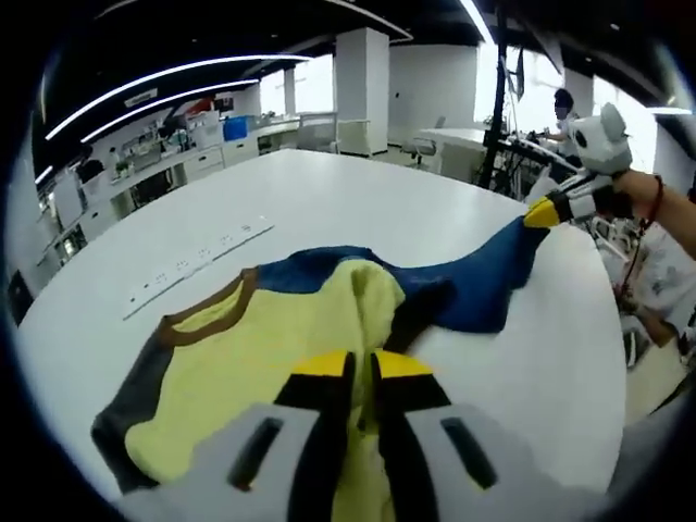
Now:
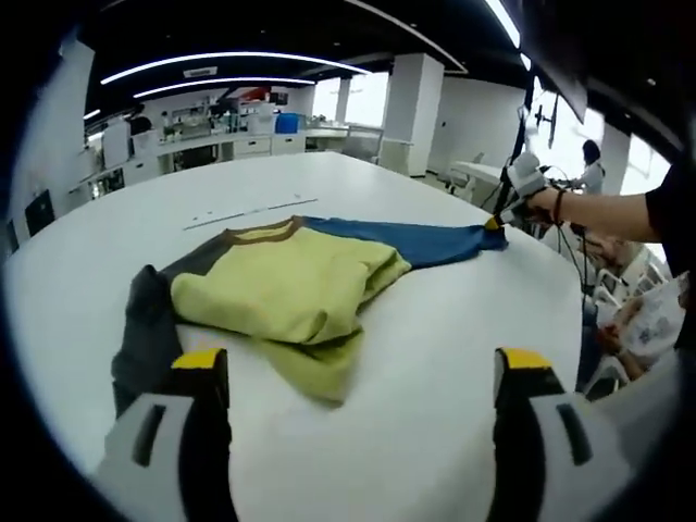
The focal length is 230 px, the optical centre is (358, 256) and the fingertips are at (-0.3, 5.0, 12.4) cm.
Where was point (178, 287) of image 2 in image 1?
[132, 456]
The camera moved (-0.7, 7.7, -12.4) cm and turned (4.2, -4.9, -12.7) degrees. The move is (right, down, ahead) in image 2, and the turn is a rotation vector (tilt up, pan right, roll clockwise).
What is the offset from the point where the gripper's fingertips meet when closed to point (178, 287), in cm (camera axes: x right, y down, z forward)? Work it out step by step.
Match in image 1: (132, 456)
Lens distortion: too large to triangulate
Depth: about 17.8 cm
Right of the camera: about -18.1 cm
Down from the camera: about 3.1 cm
From the fingertips = (right, down, depth) - fingertips = (-18.1, 3.1, 17.8) - (-0.3, 5.0, 12.4) = (-17.8, -1.9, 5.4) cm
Between the fingers? no
